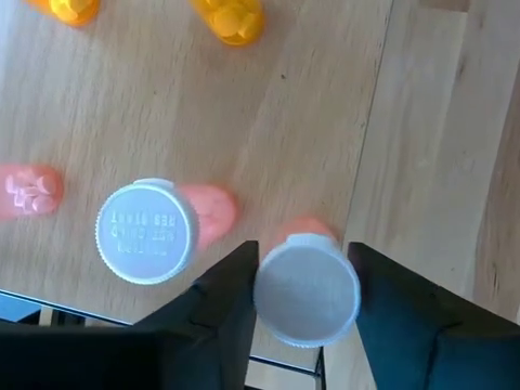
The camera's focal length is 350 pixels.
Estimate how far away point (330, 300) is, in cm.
8.7
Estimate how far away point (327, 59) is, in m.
0.141
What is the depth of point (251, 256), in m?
0.092
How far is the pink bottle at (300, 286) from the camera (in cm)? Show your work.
True size ≈ 2.6 cm
Edge pixels: (256, 309), (350, 262)
Size in the image = √((350 - 256)² + (309 - 262)²) = 105 px
Distance from the camera = focal length × true size / size in the image = 350 × 2.6 / 105 = 8.7 cm
